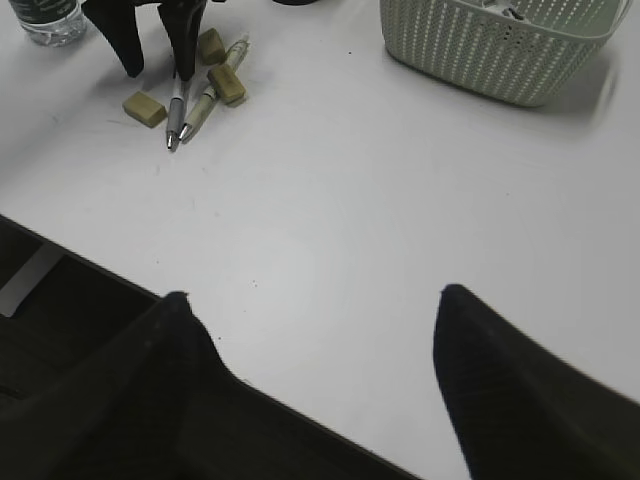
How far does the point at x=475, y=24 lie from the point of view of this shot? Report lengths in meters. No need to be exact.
0.40 meters
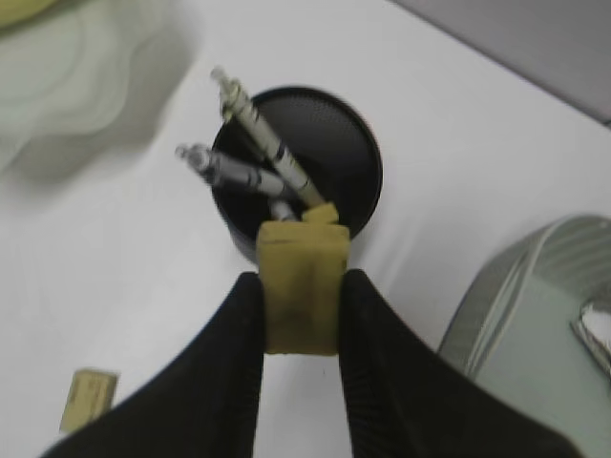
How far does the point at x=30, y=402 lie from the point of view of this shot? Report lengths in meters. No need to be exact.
0.27 meters
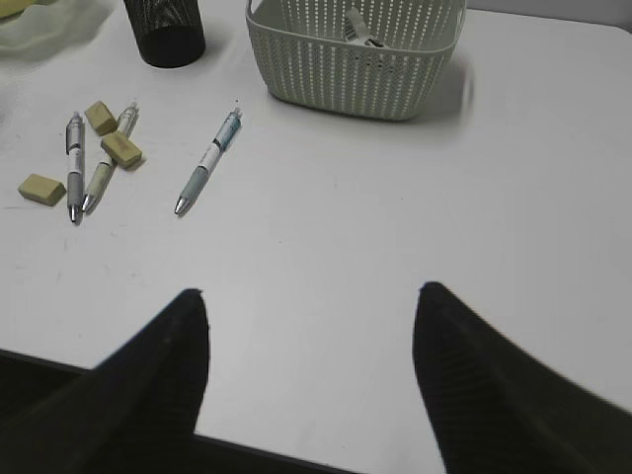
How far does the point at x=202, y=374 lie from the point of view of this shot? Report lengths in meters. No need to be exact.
0.11 meters
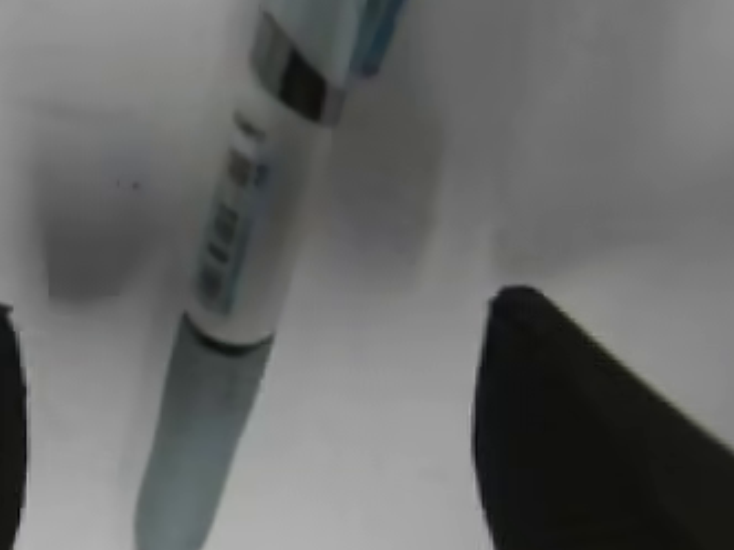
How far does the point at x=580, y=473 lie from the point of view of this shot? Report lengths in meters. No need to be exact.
0.09 meters
